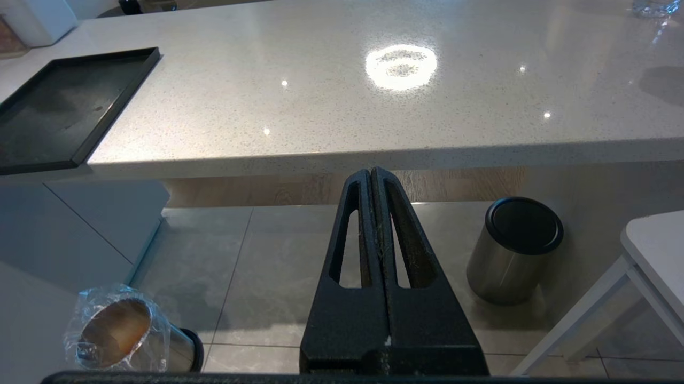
Q1. Turning the photo upside down by flipping it top to bottom, on which side would the tray near x=60, y=111 appear, right or left?
A1. left

Q2. If the robot shifts sideways to the camera's left, does it go away from or toward the tray near x=60, y=111?
A2. toward

